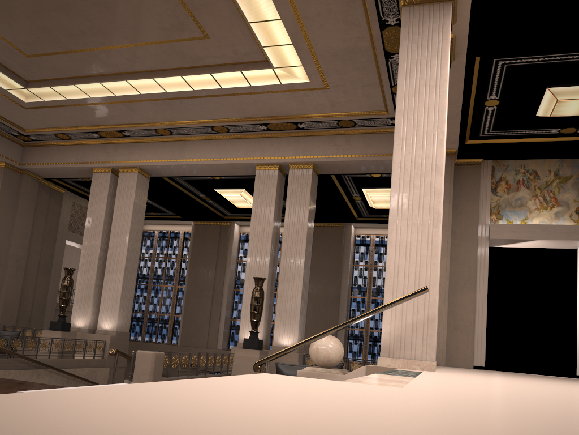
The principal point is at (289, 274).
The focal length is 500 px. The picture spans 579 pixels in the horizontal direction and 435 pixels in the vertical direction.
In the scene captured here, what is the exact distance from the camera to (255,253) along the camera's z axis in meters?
14.4

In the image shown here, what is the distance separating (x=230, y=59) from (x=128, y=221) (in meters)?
6.68

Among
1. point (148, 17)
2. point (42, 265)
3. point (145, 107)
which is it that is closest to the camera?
point (148, 17)

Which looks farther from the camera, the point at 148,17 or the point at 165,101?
the point at 165,101

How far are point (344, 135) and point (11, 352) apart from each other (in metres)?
10.1

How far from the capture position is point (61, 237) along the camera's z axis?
19398 mm

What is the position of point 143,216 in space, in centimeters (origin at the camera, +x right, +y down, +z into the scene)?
(-481, -191, 1640)

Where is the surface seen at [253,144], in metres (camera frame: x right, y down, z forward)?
(-1.06, -3.85, 14.77)

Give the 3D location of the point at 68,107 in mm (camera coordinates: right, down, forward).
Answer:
(-6344, -4803, 14312)

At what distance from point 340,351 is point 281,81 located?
296 inches

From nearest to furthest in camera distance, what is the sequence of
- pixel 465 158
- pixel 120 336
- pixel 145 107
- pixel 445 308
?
1. pixel 445 308
2. pixel 465 158
3. pixel 145 107
4. pixel 120 336

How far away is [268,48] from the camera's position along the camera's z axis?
10.6 metres

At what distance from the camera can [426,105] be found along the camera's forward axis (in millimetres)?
6991

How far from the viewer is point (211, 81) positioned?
12.2 metres

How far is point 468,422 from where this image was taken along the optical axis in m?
1.38

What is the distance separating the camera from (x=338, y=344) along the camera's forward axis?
708 centimetres

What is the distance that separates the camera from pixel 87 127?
1554cm

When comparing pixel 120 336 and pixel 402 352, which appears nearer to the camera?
pixel 402 352

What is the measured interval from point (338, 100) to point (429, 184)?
21.5 feet

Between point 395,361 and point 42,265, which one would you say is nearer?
point 395,361

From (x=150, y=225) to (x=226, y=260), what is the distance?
15.8ft

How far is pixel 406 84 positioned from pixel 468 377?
13.8 feet

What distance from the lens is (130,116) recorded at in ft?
47.7
